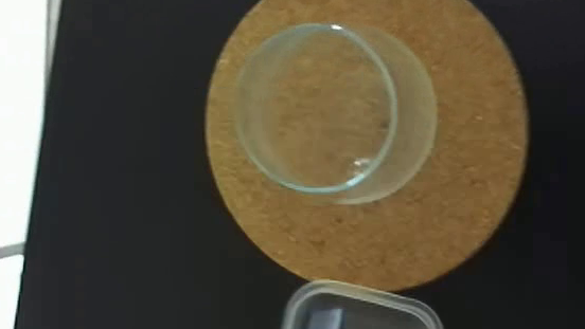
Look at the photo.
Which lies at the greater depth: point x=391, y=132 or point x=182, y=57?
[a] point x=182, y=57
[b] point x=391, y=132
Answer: [a] point x=182, y=57
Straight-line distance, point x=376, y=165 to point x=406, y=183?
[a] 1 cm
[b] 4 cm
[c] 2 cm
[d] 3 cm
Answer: [b] 4 cm
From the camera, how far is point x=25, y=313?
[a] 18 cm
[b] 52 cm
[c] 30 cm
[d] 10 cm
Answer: [b] 52 cm
